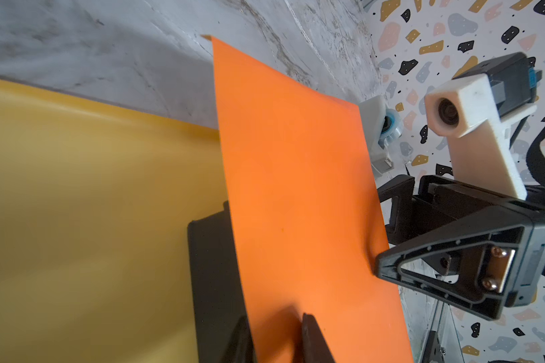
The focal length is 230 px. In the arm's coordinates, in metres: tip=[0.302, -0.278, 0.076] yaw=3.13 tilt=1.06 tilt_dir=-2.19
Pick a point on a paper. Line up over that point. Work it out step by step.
Paper: at (305, 205)
Where the gripper would land: (204, 313)
Gap right in the picture ~ 0.004 m
Gap up in the picture ~ 0.049 m
Picture right, in the arm's axes = (cos(yaw), sin(yaw)) = (cos(3.13), sin(3.13)) = (-1.000, 0.012)
Picture up, in the arm's axes = (-sin(yaw), cos(yaw)) = (-0.012, -1.000)
Move = gap right * picture right + gap up * picture up = 0.004 * (-1.000, 0.012) + 0.049 * (-0.012, -1.000) = (-0.005, -0.049) m
New position = tip + move = (0.302, -0.278) + (-0.005, -0.049) = (0.297, -0.327) m
Distance to move = sqrt((-0.005)**2 + (-0.049)**2) = 0.049 m
Lined up before moving (within 0.02 m)? 0.049 >= 0.02, so no
